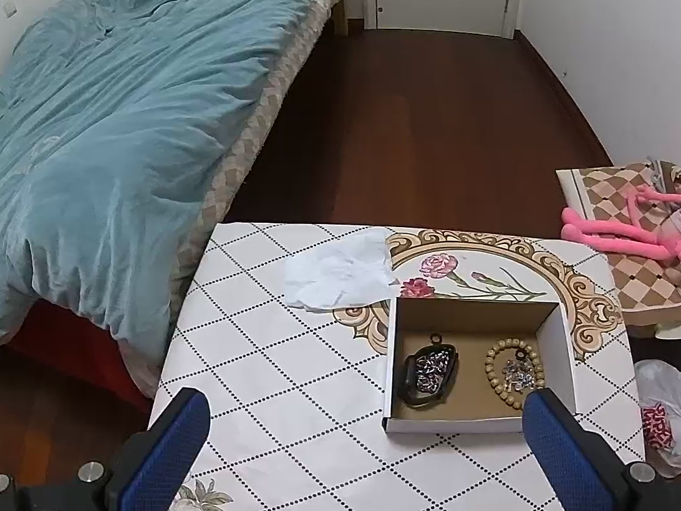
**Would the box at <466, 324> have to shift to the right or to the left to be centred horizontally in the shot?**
Left.

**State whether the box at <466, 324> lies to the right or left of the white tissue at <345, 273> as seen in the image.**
Right.

